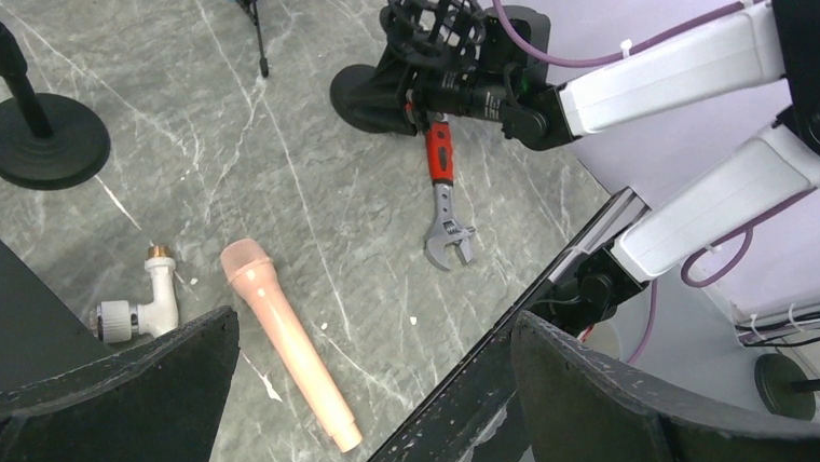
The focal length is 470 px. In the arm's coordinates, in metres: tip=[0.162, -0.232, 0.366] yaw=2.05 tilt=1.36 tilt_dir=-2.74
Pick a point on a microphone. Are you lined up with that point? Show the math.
Microphone: at (247, 263)
Spot straight below the gripper: (252, 431)
Error right in the image ≈ -0.030 m
Error up in the image ≈ 0.150 m
Image right, in the arm's axes = (cos(yaw), sin(yaw)) = (cos(2.05), sin(2.05)) = (-0.461, 0.887)
Image up, in the arm's axes = (-sin(yaw), cos(yaw)) = (-0.887, -0.461)
Move = error right · image right + error up · image up = -0.030 · (-0.461, 0.887) + 0.150 · (-0.887, -0.461) = (-0.119, -0.096) m
Goal = tip + move = (0.162, -0.232) + (-0.119, -0.096) = (0.043, -0.328) m
Distance to move = √((-0.119)² + (-0.096)²) = 0.153 m
Lined up (within 0.02 m)? 0.153 ≥ 0.02, so no
